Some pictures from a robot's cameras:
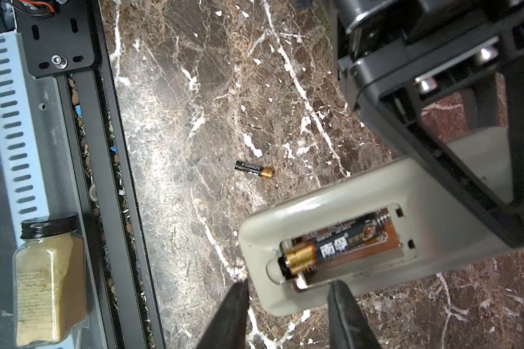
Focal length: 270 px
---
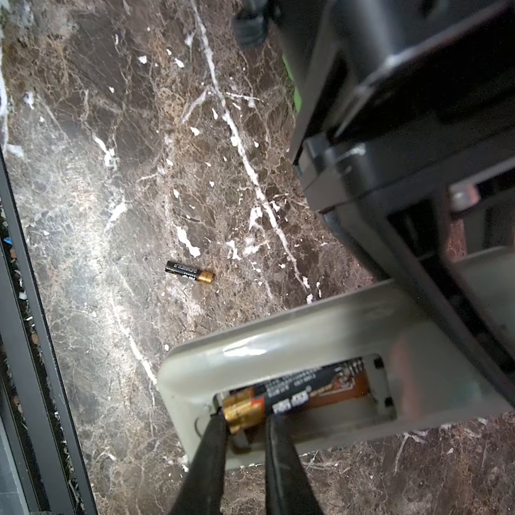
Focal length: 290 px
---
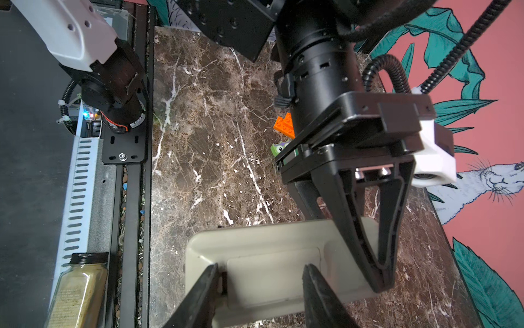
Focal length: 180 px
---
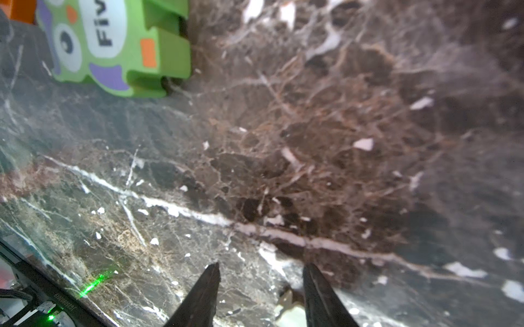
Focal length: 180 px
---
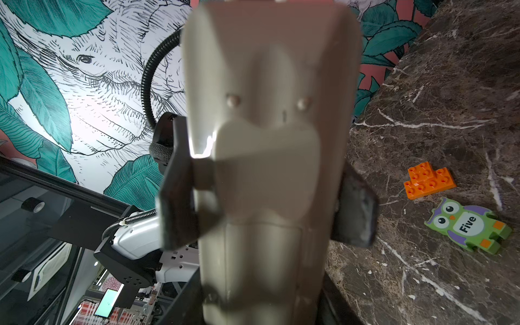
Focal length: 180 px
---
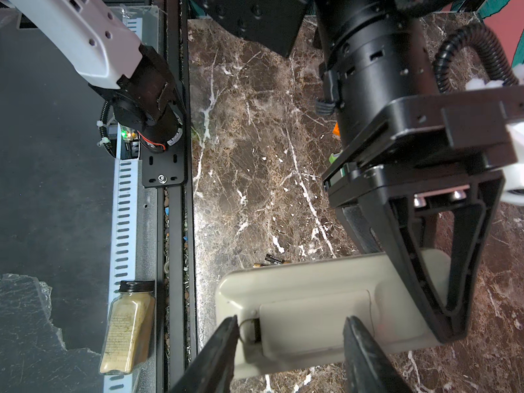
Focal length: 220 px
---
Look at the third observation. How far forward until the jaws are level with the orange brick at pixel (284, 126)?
39.2 cm
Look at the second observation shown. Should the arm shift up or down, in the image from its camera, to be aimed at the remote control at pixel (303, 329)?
up
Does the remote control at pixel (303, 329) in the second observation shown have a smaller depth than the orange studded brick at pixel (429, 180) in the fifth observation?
yep
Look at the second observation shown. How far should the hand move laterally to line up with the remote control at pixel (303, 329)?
right 2.0 cm
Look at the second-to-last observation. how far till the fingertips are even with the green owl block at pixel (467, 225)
12.0 cm
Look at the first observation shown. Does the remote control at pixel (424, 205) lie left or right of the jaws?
right
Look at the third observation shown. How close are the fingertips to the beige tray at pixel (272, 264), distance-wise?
1.1 cm
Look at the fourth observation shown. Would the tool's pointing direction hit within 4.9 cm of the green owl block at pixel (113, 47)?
nope
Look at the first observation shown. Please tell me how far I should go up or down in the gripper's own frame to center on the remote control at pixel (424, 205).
up 1.3 cm
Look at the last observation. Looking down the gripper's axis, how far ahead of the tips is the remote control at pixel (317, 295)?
1.7 cm
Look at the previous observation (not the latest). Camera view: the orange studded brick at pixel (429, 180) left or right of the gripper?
right
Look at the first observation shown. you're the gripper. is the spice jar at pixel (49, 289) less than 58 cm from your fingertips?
yep
